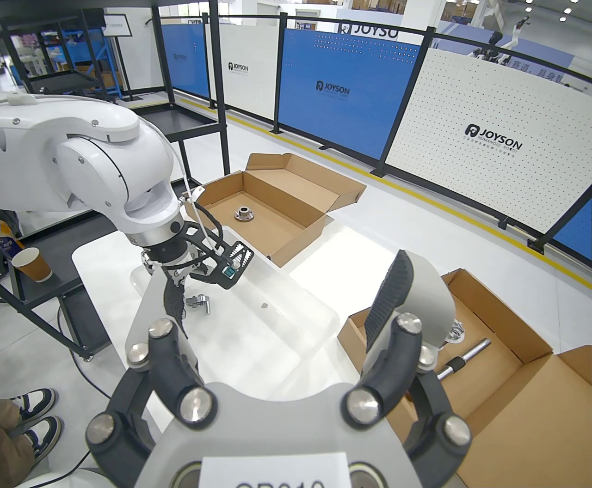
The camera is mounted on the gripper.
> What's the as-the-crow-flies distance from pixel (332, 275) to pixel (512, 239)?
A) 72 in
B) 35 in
A
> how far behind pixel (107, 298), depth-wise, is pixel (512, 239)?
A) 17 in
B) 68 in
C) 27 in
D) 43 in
D
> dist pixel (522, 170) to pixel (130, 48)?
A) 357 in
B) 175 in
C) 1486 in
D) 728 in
B
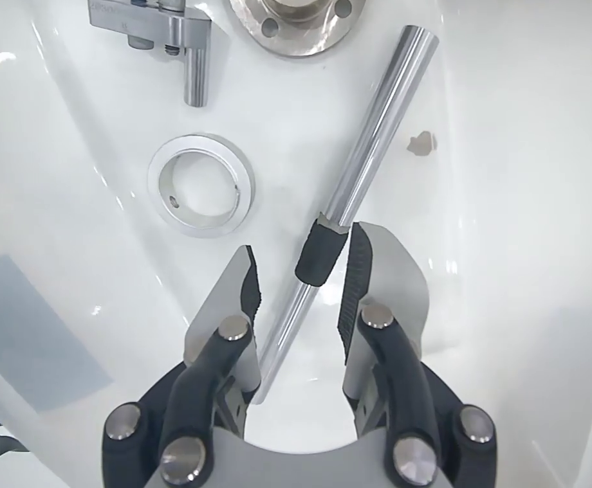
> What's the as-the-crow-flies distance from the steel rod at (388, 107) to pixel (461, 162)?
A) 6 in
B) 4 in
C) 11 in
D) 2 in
D
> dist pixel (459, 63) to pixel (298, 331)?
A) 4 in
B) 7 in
B
